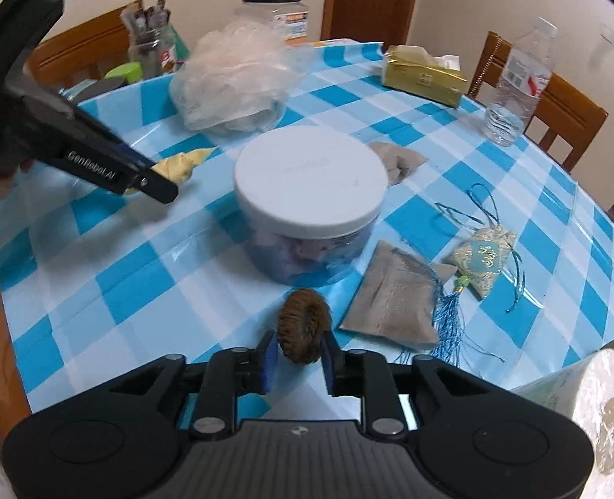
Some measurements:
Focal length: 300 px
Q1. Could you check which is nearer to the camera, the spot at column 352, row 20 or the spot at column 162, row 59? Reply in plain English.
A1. The spot at column 162, row 59 is closest.

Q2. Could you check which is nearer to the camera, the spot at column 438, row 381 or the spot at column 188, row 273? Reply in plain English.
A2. The spot at column 438, row 381 is closest.

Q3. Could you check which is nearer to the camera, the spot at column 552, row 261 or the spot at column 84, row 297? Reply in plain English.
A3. The spot at column 84, row 297 is closest.

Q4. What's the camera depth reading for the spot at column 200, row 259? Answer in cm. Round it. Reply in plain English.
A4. I'd estimate 22cm.

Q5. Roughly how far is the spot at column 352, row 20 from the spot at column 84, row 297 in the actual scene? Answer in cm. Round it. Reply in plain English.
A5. Estimated: 204cm.

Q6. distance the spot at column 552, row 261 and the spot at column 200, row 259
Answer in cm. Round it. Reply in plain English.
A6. Just about 35cm.

